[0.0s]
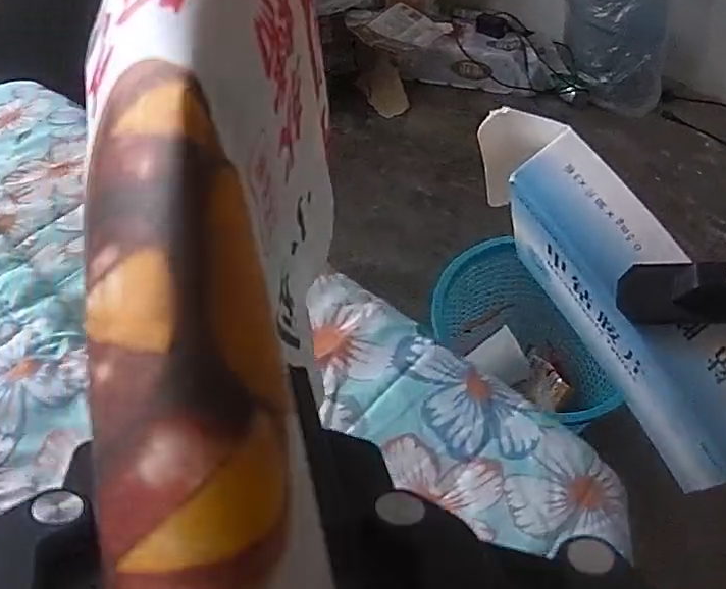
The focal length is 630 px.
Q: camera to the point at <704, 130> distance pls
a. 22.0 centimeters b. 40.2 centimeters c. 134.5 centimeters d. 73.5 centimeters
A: c
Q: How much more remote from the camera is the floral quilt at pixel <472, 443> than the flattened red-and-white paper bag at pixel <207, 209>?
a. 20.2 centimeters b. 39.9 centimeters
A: a
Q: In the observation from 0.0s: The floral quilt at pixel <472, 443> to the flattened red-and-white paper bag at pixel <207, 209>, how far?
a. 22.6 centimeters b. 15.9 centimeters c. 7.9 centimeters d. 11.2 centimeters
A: a
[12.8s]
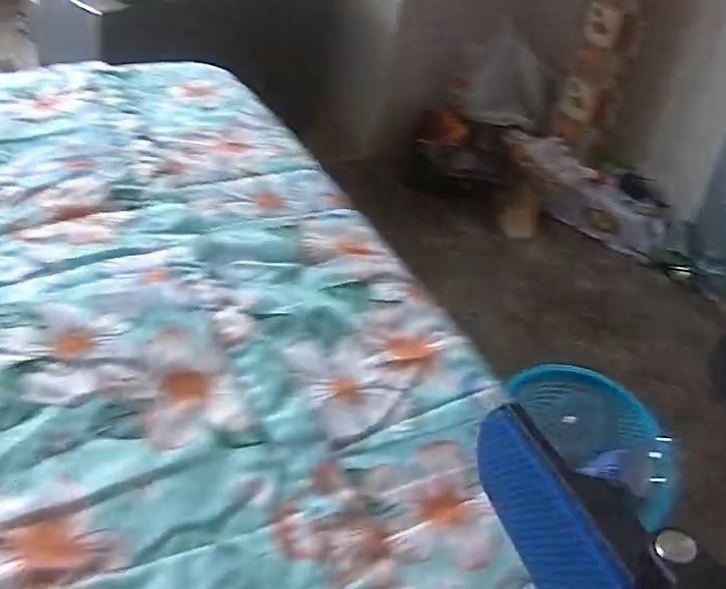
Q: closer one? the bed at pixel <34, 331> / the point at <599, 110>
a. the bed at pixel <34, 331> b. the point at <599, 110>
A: a
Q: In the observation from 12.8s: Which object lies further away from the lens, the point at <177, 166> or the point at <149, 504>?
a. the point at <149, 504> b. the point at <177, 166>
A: b
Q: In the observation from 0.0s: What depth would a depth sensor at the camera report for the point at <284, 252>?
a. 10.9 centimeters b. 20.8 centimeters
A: a
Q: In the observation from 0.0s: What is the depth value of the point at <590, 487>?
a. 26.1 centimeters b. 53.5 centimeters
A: a
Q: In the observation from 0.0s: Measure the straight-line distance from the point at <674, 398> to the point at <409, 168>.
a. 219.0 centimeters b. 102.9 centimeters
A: b
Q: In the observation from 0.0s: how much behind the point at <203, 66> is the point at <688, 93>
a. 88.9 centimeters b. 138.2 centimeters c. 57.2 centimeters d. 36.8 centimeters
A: b
